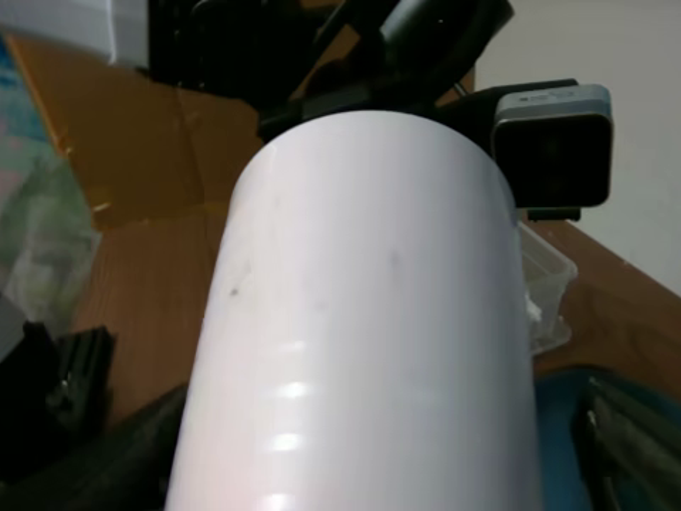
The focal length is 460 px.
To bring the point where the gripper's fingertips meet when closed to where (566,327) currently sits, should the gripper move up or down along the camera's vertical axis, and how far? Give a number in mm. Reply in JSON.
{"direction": "down", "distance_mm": 54}

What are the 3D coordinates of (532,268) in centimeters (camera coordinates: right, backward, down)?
(24.4, -56.5, 1.7)

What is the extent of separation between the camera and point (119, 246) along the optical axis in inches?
34.21

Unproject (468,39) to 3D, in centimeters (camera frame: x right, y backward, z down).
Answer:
(6.0, -21.0, -10.2)

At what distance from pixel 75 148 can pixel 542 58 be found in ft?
2.752

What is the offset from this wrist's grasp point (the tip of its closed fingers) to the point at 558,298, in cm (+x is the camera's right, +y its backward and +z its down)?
(24.1, -41.1, 1.5)

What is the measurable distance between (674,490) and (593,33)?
2.440 feet

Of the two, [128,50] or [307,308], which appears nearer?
[307,308]

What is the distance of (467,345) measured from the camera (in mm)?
71

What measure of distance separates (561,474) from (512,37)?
732mm

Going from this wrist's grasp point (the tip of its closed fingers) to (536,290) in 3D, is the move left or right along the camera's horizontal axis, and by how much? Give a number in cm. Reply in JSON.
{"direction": "right", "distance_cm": 20.9}

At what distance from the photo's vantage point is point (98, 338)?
2.038 feet

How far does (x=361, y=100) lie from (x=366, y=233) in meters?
0.098

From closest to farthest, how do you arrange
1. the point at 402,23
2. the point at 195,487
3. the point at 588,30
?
the point at 195,487 < the point at 402,23 < the point at 588,30

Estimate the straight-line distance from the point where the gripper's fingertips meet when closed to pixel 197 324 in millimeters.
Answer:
594

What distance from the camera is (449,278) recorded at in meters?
0.076

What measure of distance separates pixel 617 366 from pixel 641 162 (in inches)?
11.41

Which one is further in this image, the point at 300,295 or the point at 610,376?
the point at 610,376

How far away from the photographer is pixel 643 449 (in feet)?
0.223

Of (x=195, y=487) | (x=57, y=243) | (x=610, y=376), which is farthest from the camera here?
(x=57, y=243)

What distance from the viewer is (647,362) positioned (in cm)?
49.3

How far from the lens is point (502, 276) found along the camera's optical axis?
83mm

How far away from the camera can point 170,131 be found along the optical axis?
0.877 metres

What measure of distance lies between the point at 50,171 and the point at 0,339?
0.617 meters

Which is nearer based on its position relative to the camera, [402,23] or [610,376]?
[402,23]

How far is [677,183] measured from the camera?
1.791 ft

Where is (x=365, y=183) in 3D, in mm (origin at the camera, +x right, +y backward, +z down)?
(5, -84, -13)
